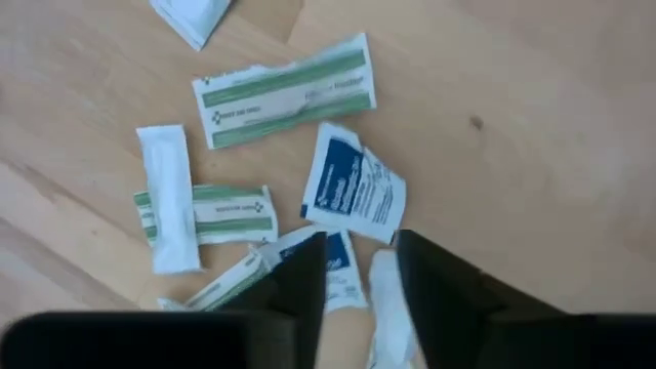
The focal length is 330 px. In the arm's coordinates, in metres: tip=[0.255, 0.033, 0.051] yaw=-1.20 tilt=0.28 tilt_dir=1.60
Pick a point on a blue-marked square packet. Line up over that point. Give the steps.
Blue-marked square packet: pixel (354, 195)
Going straight down, the gripper lands at: (383, 200)
Error right in the image ≈ -0.014 m
Error up in the image ≈ 0.001 m
Image right, in the arm's axes = (cos(yaw), sin(yaw)) = (cos(-1.20), sin(-1.20)) = (0.362, -0.932)
Image up, in the arm's axes = (-sin(yaw), cos(yaw)) = (0.932, 0.362)
Move = error right × image right + error up × image up = -0.014 × (0.362, -0.932) + 0.001 × (0.932, 0.362) = (-0.004, 0.013) m
New position = tip + move = (0.255, 0.033) + (-0.004, 0.013) = (0.251, 0.046) m
Length of the move = √((-0.004)² + 0.013²) = 0.014 m
Already lined up (within 0.02 m)? 0.014 < 0.02, so yes
